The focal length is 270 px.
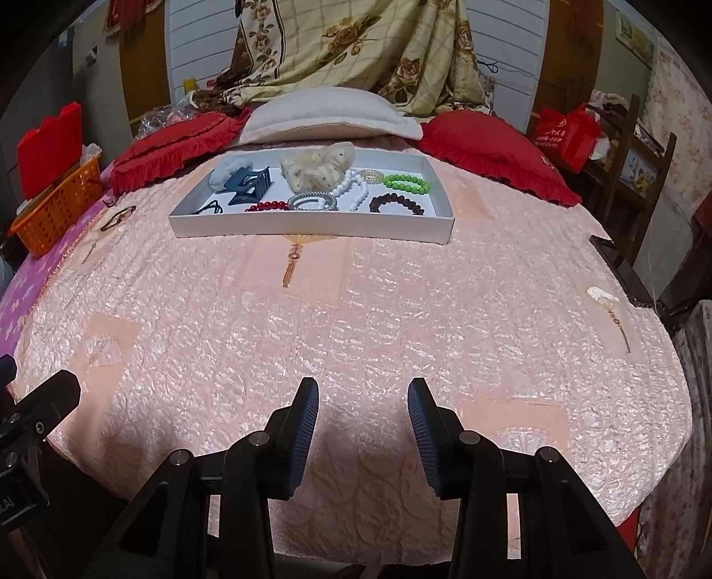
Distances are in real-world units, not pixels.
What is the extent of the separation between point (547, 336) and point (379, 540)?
0.219 metres

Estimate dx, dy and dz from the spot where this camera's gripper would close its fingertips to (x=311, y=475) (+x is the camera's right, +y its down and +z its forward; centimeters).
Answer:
(-2.9, 5.8, 1.4)

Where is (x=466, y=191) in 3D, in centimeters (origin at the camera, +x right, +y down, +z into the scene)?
(16.7, -19.3, 36.9)

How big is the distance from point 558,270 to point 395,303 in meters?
0.230

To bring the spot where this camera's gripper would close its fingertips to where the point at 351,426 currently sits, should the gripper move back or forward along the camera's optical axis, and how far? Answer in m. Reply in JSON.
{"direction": "forward", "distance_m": 0.035}

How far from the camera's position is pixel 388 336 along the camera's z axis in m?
0.207

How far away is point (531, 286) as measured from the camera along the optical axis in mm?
251

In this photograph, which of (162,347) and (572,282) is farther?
(572,282)

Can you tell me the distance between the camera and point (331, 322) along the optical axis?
0.213 m

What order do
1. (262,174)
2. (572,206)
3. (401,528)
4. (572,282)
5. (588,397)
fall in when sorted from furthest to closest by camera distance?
1. (572,206)
2. (262,174)
3. (572,282)
4. (588,397)
5. (401,528)

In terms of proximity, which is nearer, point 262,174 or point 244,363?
point 244,363

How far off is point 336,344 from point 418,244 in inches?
5.86

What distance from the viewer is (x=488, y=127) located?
1.454 ft

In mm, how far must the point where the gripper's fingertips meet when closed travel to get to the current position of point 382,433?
51

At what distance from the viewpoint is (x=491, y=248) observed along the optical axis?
28.6 cm

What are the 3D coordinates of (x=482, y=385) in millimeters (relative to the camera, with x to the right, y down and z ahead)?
(91, 50, 183)

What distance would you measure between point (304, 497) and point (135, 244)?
1.216ft

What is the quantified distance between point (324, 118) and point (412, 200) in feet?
0.927

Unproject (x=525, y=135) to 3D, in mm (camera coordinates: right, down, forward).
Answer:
(820, -888, 944)

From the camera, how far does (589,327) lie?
8.71 inches

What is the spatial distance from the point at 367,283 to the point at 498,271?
0.467ft

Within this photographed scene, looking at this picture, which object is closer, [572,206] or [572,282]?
[572,282]

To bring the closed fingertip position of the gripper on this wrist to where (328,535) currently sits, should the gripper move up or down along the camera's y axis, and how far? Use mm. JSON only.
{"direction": "down", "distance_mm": 89}

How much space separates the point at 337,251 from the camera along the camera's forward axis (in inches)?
10.51

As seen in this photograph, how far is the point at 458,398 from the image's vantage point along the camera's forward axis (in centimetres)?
17.7

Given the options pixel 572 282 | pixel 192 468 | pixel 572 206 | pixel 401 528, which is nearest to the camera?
pixel 192 468

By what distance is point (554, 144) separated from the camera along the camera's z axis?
2.445ft
